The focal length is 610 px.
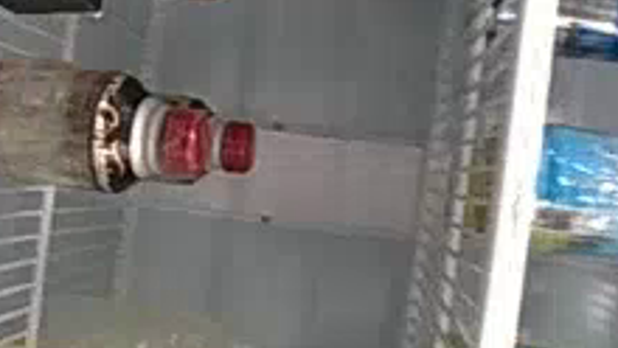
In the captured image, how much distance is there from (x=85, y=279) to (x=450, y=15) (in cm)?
41.2

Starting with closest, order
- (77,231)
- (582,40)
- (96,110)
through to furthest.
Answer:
(96,110) → (582,40) → (77,231)

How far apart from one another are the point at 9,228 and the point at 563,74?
487 mm

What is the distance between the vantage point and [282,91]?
59.7 centimetres

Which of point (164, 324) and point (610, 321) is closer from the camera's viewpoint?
point (164, 324)

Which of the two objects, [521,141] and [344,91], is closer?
[521,141]

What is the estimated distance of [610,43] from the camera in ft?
1.379

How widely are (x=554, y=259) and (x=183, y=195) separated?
14.39 inches

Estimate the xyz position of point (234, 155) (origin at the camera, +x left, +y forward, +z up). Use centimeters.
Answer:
(5.3, 43.6, 1.3)

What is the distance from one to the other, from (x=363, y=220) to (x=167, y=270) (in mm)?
202

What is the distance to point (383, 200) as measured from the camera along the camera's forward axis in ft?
1.910

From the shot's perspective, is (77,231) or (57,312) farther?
(77,231)

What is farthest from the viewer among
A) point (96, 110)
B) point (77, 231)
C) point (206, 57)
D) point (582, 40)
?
point (206, 57)

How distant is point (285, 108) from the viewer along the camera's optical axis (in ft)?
1.961

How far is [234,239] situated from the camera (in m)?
0.602

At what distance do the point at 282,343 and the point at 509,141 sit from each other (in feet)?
1.372

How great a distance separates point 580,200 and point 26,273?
357mm

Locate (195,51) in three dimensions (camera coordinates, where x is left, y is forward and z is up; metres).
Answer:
(0.112, 0.605, 0.120)

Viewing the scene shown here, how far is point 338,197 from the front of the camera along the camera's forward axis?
1.927 ft

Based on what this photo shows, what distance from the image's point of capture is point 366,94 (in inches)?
23.12

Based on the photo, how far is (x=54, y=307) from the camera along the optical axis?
459 millimetres

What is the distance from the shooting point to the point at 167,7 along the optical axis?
0.606 metres

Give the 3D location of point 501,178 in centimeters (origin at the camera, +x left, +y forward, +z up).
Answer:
(-7.6, 23.9, -0.2)
